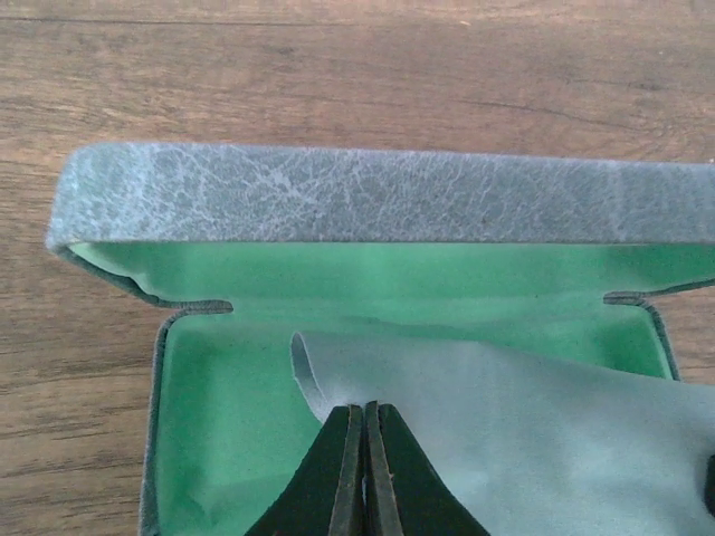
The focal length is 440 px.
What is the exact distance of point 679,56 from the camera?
21.3 centimetres

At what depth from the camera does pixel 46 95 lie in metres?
0.158

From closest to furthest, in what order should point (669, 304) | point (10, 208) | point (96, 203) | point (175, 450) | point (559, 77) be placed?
1. point (96, 203)
2. point (175, 450)
3. point (10, 208)
4. point (669, 304)
5. point (559, 77)

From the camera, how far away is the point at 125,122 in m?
0.160

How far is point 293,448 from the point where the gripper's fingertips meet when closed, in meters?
0.046

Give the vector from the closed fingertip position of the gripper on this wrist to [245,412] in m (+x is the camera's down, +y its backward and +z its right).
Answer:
(0.008, -0.037, -0.036)

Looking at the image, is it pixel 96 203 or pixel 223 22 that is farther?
pixel 223 22

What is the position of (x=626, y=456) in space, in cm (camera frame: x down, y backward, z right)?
(5.0, -11.7, 7.2)

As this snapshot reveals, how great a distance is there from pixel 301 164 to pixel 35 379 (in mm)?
117

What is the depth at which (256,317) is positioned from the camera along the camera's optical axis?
0.431 feet

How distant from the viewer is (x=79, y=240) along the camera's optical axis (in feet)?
0.200

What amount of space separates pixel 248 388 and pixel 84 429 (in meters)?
0.048

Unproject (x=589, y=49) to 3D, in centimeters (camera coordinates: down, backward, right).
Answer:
(-10.6, -20.6, 10.8)

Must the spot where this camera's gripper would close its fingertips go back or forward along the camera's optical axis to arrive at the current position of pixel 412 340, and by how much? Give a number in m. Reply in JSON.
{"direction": "forward", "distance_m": 0.038}

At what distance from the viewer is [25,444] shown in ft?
0.405

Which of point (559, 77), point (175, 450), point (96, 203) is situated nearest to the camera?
point (96, 203)

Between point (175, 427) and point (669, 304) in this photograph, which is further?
point (669, 304)

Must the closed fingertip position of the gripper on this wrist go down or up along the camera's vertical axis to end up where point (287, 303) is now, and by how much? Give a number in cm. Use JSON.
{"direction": "up", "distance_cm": 2.6}

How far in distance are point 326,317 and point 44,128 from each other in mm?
123

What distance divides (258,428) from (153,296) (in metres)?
0.052

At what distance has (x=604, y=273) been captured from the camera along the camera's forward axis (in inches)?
5.16

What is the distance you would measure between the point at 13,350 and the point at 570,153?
0.214 meters

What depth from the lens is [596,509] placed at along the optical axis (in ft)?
0.383

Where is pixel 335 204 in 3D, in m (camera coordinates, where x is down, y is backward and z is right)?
(-0.010, -0.067, -0.004)

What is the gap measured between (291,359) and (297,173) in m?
0.084

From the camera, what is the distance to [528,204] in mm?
73
